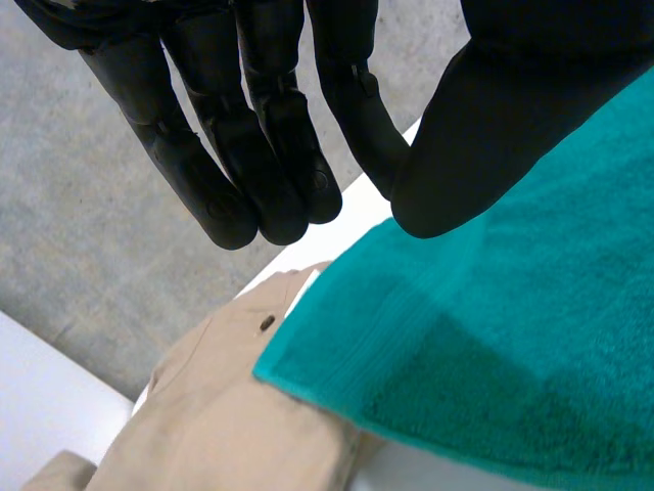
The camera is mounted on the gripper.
- Camera-to-surface at <38, 96> range? [inches]
- 19.3 inches.
- Please tell me the depth of the surface at <448, 31> as seen from the camera. [inches]
- 25.2 inches.
- Where along the depth axis is the surface at <417, 61>, counting from the camera? [inches]
- 25.0 inches.
